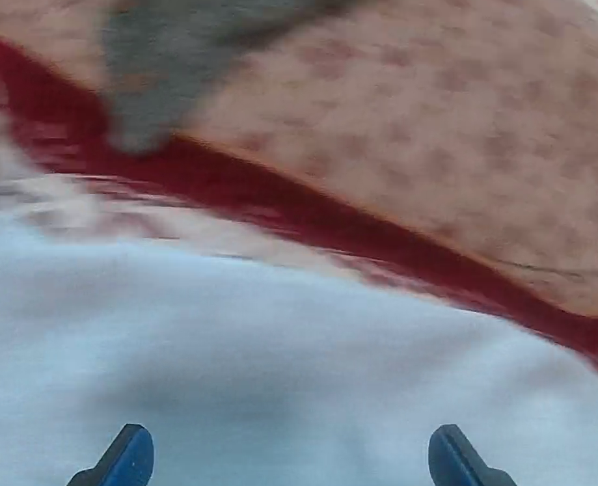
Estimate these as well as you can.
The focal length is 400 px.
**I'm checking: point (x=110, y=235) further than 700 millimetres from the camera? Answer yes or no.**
No

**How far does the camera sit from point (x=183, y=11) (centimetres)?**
~41.8 centimetres

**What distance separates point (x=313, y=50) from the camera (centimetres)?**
~47.9 centimetres

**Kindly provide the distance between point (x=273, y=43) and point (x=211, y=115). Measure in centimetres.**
~12.6 centimetres

